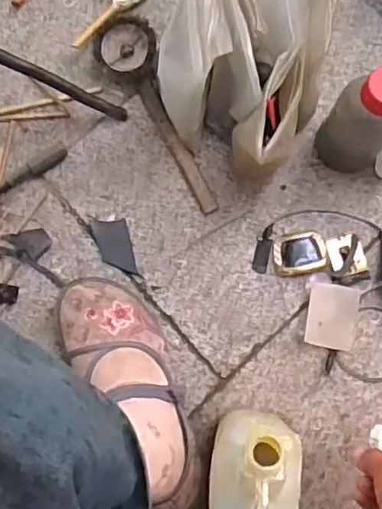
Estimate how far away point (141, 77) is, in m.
0.629
